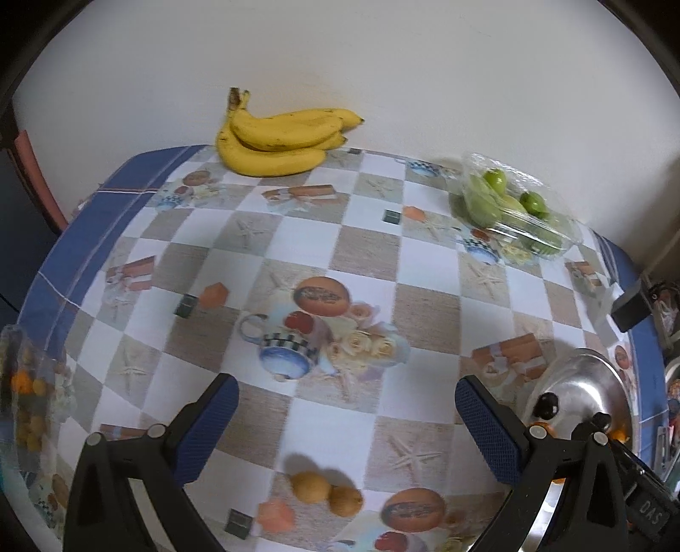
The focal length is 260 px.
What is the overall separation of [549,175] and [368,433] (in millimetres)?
485

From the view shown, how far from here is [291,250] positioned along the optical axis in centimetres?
26.1

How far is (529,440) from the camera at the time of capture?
0.059 meters

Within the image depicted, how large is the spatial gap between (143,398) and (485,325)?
0.332 m

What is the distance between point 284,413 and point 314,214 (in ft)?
0.701

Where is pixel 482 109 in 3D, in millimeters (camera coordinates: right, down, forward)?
(208, -286, 275)

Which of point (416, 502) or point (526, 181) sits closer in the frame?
point (416, 502)

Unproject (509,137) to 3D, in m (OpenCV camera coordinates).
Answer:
(0.262, -0.258, 0.294)

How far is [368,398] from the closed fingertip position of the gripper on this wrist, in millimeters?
79

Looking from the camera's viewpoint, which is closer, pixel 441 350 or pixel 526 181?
pixel 441 350

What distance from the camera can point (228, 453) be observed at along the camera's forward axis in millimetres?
162

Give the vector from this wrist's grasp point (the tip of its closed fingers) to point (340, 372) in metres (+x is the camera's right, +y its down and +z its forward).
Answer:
(-0.003, 0.024, 0.073)

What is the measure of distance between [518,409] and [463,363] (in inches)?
2.96

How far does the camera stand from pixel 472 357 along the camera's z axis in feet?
0.696

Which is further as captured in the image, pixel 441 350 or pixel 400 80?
pixel 400 80

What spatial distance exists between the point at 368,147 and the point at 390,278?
26.5 cm

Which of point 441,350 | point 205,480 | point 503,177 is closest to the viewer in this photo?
point 205,480

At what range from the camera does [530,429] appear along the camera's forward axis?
0.062 m

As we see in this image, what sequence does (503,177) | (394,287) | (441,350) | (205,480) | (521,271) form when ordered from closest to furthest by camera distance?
(205,480) → (441,350) → (394,287) → (521,271) → (503,177)

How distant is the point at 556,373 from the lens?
0.587ft

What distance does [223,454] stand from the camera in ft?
0.529

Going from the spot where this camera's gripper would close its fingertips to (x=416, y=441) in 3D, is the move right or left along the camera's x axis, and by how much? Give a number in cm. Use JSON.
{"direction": "right", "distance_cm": 5.6}

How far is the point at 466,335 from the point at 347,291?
0.390 ft

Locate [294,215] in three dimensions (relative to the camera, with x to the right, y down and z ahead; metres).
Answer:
(-0.058, -0.097, 0.288)

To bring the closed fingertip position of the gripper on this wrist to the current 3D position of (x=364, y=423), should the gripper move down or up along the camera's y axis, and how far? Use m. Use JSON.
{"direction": "down", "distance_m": 0.060}

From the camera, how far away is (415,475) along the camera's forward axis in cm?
16.3

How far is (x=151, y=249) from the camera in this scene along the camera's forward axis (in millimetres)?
257
